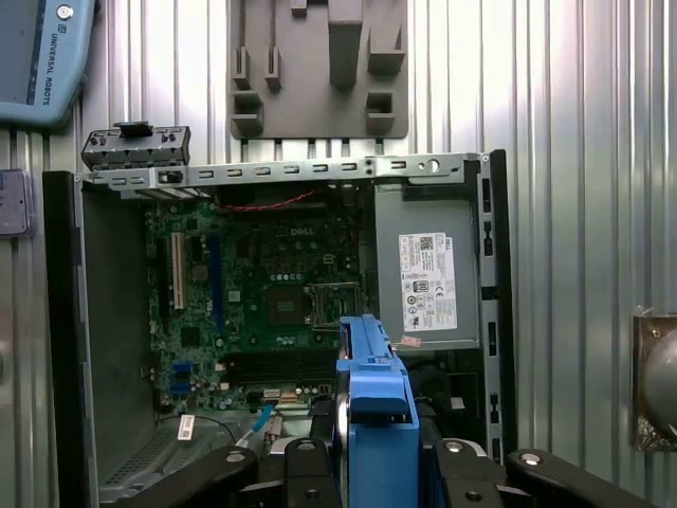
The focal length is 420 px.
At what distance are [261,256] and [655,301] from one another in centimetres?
46.4

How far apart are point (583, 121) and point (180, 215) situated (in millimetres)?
482

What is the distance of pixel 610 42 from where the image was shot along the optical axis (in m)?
0.49

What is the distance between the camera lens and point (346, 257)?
47.0cm

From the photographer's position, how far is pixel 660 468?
0.49 meters

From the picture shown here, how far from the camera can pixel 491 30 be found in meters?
0.49

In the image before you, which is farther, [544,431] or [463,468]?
[544,431]

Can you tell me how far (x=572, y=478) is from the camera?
96 mm

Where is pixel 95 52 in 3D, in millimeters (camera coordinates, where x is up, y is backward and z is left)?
(245, -491, 288)

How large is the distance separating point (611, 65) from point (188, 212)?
1.716 feet

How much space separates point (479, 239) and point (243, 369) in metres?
0.30

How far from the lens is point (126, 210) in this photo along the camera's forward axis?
1.403ft

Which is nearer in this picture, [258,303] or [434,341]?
[434,341]

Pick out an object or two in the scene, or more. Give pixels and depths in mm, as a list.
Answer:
- disk [376, 393]: 126 mm
- motherboard [255, 287]: 473 mm

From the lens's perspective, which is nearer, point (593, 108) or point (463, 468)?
point (463, 468)

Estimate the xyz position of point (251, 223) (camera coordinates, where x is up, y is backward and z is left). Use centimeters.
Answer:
(4.0, -47.3, 9.8)

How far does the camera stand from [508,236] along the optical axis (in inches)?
12.59

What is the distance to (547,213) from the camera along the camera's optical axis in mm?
489
